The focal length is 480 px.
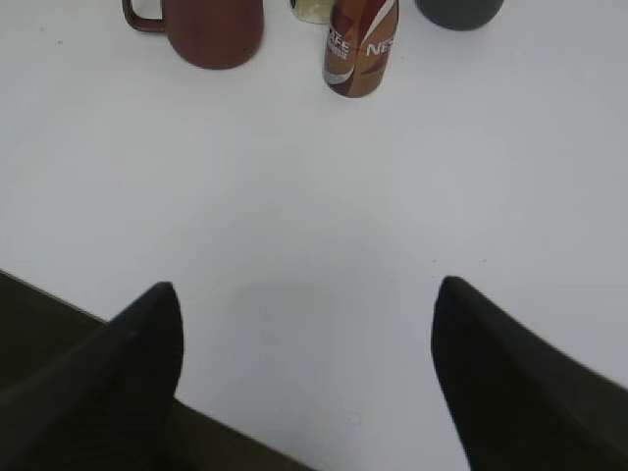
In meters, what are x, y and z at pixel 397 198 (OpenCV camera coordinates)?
(0.066, -0.015, 0.388)

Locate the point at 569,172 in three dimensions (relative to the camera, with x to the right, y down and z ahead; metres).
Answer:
(0.217, -0.039, 0.416)

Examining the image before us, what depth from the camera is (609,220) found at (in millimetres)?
396

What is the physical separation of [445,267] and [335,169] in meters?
0.12

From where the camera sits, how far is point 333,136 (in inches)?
16.26

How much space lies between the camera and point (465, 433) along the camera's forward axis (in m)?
0.10

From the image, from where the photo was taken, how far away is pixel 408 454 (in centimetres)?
30.1

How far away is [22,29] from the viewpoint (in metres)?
0.44

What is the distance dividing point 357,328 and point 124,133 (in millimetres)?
243

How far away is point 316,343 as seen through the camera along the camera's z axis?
32.8 cm

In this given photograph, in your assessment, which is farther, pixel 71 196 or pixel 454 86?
pixel 454 86

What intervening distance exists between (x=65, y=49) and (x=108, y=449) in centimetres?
44.4

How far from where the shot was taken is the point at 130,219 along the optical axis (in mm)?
361

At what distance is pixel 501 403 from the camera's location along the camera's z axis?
0.279 feet

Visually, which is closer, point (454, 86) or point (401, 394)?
point (401, 394)

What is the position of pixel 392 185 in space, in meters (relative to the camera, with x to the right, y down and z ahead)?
(0.063, -0.026, 0.394)

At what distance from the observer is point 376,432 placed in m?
0.31

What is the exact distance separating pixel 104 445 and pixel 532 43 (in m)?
0.53

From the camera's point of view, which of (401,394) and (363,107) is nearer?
(401,394)

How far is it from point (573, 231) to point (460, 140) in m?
0.12
